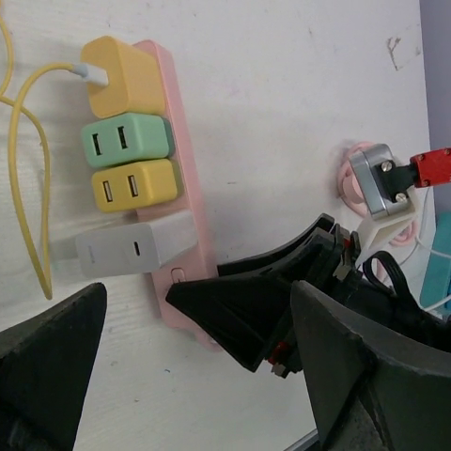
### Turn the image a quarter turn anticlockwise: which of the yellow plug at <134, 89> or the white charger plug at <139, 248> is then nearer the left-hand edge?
the yellow plug

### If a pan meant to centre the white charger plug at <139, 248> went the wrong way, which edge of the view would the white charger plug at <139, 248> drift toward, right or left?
left

